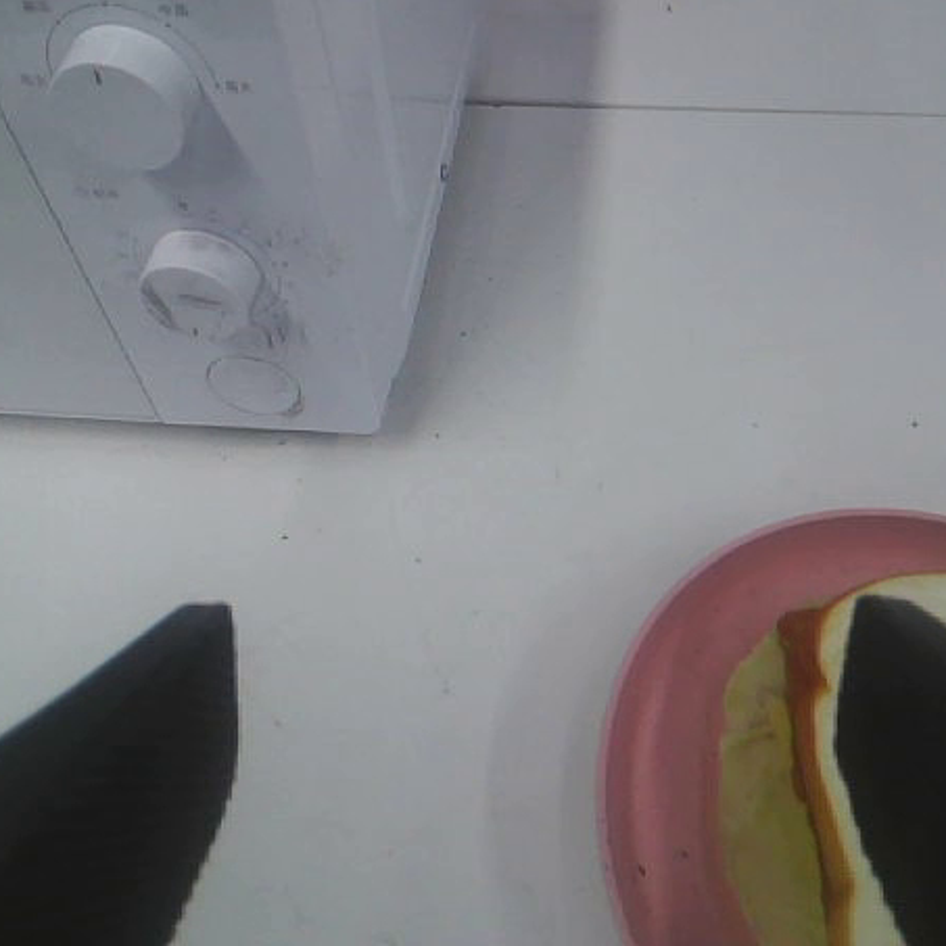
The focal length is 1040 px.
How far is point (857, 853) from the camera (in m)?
0.287
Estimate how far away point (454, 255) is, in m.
0.515
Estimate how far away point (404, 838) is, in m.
0.339
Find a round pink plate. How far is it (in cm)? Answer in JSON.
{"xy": [671, 892], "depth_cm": 32.2}
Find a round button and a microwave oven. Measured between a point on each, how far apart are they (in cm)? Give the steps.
Round button: pixel (124, 95), depth ≈ 28.4 cm
Microwave oven: pixel (159, 161), depth ≈ 30.1 cm
Difference across the image ≈ 1.4 cm
Depth difference = 30.1 − 28.4 = 1.7 cm
Total distance = √(difference across the image² + depth difference²) = √(1.4² + 1.7²) = 2.2 cm
